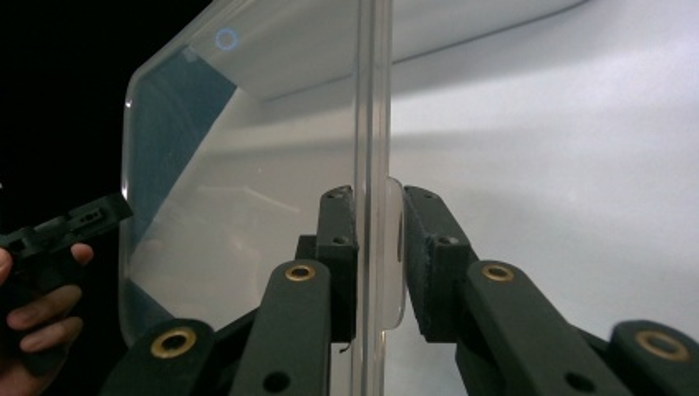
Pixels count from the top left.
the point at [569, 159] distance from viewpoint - 12.4 cm
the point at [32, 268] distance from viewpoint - 29.2 cm
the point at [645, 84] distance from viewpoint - 12.0 cm
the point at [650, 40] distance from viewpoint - 12.7 cm
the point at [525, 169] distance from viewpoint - 13.3 cm
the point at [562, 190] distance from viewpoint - 12.0 cm
